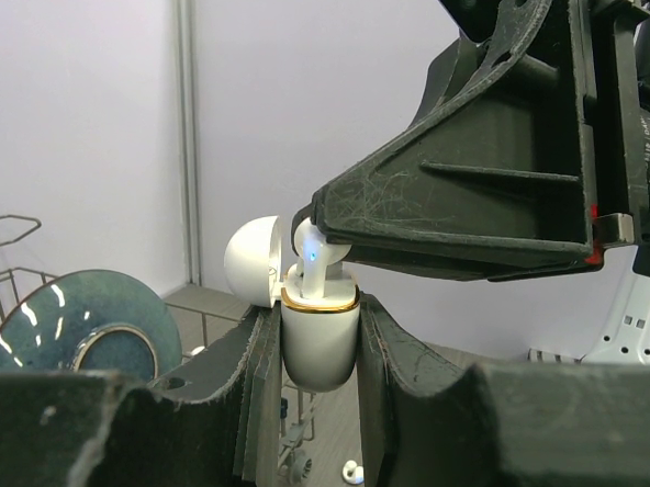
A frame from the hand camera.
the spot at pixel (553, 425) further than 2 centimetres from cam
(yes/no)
Yes.
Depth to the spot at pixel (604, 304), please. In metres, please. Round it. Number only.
0.69
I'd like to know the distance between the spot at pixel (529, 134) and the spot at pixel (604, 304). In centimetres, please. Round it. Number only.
69
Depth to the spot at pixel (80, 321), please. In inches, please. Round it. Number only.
16
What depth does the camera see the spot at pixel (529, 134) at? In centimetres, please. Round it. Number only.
14
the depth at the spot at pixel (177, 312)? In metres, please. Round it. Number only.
0.83
